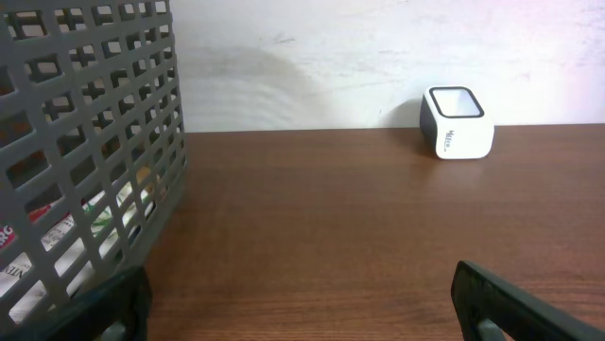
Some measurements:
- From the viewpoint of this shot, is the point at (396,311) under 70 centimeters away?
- yes
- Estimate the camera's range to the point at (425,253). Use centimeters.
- 33.4 centimeters
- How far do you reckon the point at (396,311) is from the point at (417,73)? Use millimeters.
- 447 millimeters
